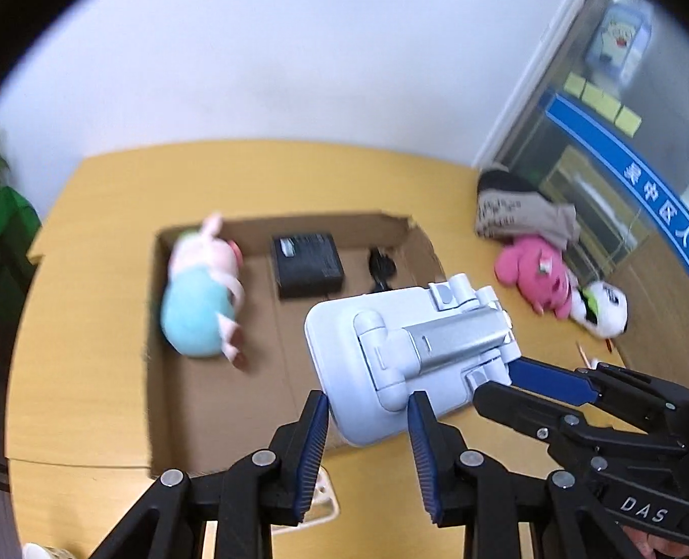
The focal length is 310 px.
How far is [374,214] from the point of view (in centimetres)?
53.5

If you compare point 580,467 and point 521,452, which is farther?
point 521,452

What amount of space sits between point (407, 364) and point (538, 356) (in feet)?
1.853

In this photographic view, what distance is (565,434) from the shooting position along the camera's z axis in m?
0.089

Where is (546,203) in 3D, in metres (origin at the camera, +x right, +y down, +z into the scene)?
(0.525, -0.218, 0.685)

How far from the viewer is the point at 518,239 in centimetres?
69.8

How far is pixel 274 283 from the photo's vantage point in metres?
0.486

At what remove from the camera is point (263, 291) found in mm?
472

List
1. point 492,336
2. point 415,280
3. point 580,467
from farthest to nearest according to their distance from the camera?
point 415,280 → point 492,336 → point 580,467

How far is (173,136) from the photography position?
703mm

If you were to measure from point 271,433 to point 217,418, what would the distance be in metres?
0.070

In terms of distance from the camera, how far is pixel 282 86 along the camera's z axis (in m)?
0.693

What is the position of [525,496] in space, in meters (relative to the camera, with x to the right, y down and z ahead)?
(0.044, 0.052, 0.053)

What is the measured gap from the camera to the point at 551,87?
0.742 metres

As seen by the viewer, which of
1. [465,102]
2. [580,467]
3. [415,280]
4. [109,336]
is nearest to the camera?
[580,467]

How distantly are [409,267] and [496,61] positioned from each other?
0.752 m

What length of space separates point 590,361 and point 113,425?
0.951 meters

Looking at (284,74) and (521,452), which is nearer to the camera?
(521,452)

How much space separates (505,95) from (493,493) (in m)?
1.126

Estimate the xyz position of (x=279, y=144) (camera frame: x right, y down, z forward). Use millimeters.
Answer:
(-183, -377, 798)

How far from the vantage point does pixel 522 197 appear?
0.746 meters

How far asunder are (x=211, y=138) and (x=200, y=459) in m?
0.782

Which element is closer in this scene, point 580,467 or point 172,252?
point 580,467
